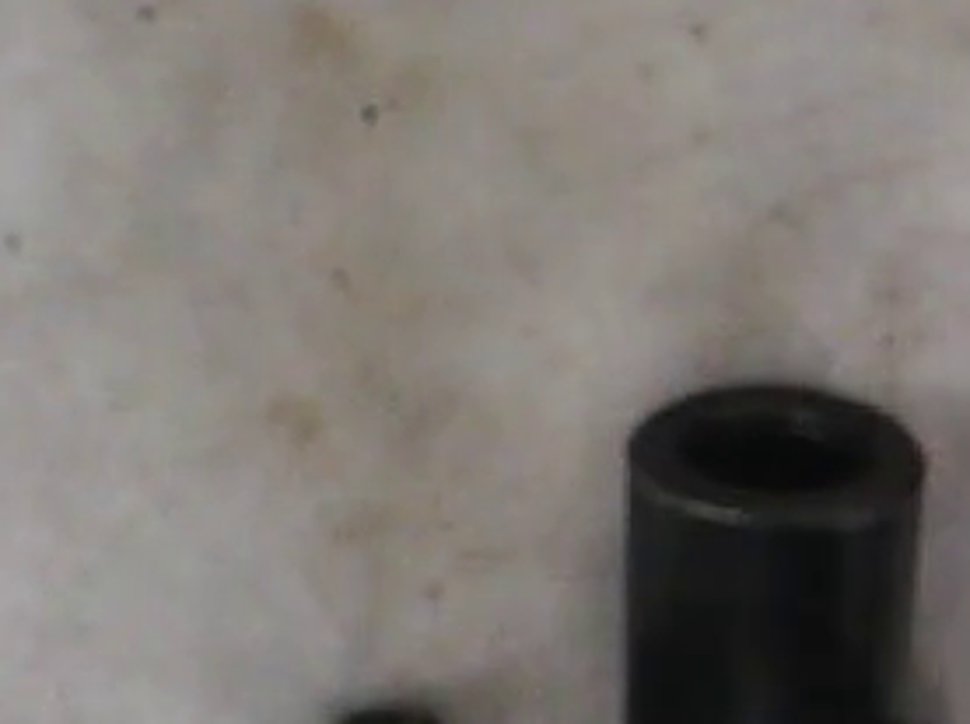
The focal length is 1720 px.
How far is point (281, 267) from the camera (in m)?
0.101
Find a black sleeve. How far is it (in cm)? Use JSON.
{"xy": [768, 687], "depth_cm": 9.7}
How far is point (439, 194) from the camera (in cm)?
10.0
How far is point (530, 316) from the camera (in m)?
0.104
